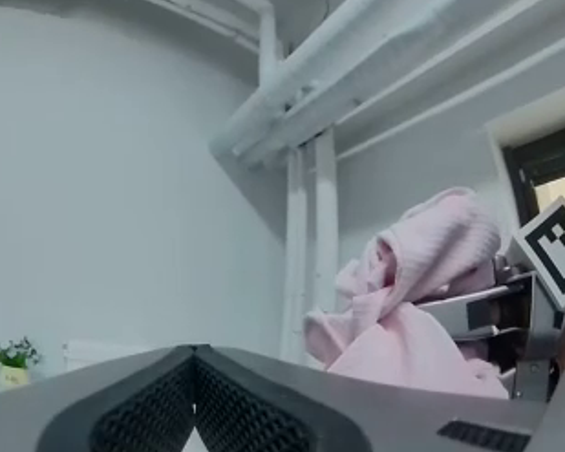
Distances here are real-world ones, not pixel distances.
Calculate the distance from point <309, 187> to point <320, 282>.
It's about 1.4 feet.
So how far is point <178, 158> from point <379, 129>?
Best guess: 3.0 feet.
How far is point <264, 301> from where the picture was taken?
4.6 feet, roughly.
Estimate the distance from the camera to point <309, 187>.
Roughly 4.3 feet.
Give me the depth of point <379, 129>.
4.0 feet, roughly.
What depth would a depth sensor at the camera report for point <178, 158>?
4.0 feet from the camera.
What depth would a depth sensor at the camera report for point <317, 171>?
Point <317, 171> sits about 4.1 feet away.
